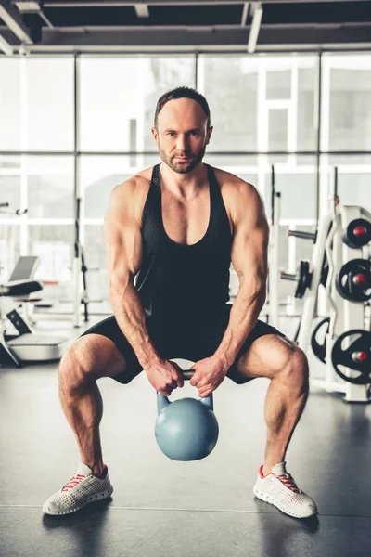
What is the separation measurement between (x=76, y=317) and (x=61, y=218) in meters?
1.90

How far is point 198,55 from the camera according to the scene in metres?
7.16

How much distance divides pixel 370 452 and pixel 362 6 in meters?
6.12

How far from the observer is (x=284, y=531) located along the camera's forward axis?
5.08 ft

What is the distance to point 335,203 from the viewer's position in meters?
3.30

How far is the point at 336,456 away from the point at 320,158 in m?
5.27

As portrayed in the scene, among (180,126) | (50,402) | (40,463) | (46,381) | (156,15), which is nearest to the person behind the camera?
(180,126)

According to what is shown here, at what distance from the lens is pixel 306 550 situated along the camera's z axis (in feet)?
4.70

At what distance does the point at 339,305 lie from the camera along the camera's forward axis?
3.12 metres

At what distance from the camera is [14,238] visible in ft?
19.8

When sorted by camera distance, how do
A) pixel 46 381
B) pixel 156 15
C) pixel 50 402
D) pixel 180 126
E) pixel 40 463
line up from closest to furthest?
pixel 180 126 < pixel 40 463 < pixel 50 402 < pixel 46 381 < pixel 156 15

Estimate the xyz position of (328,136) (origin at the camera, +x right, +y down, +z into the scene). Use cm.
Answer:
(178, -177, 726)

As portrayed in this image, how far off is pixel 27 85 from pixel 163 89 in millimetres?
1853

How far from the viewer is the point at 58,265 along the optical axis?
832 centimetres

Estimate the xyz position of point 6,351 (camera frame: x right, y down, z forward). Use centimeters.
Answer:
(-122, 50, 399)

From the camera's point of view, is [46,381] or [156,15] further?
[156,15]

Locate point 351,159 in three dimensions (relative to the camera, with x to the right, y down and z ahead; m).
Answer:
(2.29, -1.64, 8.02)

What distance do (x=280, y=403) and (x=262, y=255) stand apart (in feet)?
1.44

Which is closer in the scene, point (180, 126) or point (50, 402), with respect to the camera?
point (180, 126)

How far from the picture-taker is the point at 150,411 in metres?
2.85

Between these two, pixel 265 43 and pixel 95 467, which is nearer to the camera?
pixel 95 467

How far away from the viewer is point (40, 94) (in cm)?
804

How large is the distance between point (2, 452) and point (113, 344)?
81 centimetres
